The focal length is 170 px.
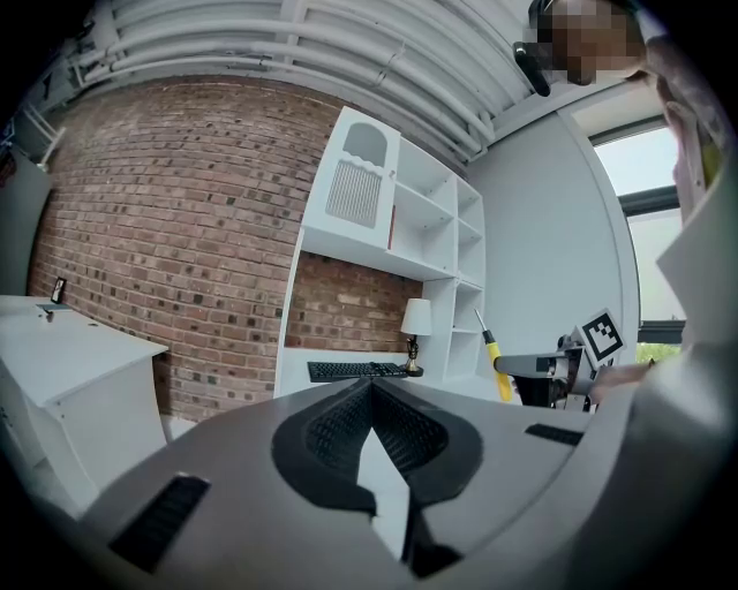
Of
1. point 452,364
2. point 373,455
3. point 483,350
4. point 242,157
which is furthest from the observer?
point 483,350

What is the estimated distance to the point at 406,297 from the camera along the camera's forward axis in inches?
40.72

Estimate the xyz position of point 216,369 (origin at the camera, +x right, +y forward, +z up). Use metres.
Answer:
(-0.684, 0.595, -0.332)

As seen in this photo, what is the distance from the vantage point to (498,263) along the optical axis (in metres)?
1.14

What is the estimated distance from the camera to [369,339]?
0.92 meters

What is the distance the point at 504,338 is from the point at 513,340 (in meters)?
0.07

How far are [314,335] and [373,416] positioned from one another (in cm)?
75.3

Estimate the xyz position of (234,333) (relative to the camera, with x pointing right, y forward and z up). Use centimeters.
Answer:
(-58.9, 64.3, -16.9)

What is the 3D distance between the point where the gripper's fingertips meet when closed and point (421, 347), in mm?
879

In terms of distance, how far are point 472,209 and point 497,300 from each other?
67.9cm

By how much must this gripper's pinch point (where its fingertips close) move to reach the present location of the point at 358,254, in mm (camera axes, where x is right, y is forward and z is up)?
(-54, 580, 220)

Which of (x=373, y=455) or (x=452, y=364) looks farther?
(x=452, y=364)

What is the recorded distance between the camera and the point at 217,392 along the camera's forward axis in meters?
0.59

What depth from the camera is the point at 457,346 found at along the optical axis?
3.261ft

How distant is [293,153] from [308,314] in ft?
2.86

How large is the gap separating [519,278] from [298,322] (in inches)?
55.54

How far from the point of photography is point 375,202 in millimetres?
598

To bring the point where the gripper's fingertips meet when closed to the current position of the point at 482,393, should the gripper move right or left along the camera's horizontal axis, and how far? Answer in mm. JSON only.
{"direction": "right", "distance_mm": 478}

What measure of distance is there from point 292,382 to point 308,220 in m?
0.54

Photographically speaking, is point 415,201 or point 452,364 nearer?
point 415,201

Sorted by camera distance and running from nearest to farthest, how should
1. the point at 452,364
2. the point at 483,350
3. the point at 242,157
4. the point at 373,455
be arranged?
the point at 373,455, the point at 242,157, the point at 452,364, the point at 483,350

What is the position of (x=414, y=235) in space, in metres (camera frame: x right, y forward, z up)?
(0.267, 0.982, 0.353)

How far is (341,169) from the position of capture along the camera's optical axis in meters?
0.54

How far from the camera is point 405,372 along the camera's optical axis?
0.77 m

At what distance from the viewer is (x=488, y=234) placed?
123.0 centimetres

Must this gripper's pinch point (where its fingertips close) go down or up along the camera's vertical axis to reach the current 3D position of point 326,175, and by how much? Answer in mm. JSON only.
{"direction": "up", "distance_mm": 460}
